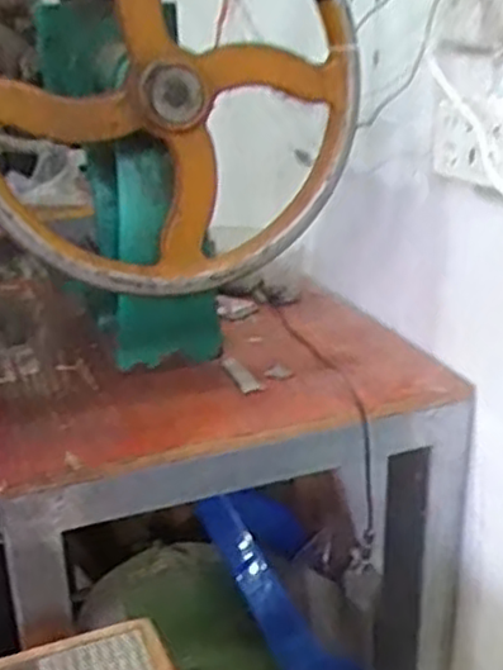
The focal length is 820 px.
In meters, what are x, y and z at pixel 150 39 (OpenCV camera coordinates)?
(-0.094, -0.277, 0.781)

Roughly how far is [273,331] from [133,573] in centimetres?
49.1

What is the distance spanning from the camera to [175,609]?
3.990 feet

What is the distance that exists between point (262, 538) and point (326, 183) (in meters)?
0.67

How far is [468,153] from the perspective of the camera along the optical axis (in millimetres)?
769

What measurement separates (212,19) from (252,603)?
0.94 meters

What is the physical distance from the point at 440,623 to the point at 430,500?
186 mm

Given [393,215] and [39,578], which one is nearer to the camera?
[39,578]

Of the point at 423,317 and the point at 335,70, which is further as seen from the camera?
the point at 423,317

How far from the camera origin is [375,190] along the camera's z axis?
3.482 ft

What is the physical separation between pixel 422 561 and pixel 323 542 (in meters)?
0.35

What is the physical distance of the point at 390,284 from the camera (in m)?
1.10

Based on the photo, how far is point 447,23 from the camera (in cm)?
79.1

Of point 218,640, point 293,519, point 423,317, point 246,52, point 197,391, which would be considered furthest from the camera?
point 293,519

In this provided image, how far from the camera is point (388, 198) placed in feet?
3.37

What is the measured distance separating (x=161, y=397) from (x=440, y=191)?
0.38 m

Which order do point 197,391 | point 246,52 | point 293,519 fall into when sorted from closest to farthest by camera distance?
point 246,52 < point 197,391 < point 293,519

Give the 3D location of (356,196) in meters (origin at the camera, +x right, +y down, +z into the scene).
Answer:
(0.143, -0.187, 1.099)

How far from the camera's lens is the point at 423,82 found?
813mm

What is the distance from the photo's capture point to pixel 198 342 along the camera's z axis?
0.95 m

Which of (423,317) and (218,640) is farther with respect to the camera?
(218,640)

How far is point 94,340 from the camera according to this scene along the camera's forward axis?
1.03 metres

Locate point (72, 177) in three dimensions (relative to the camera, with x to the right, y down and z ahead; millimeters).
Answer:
(-362, -321, 1714)
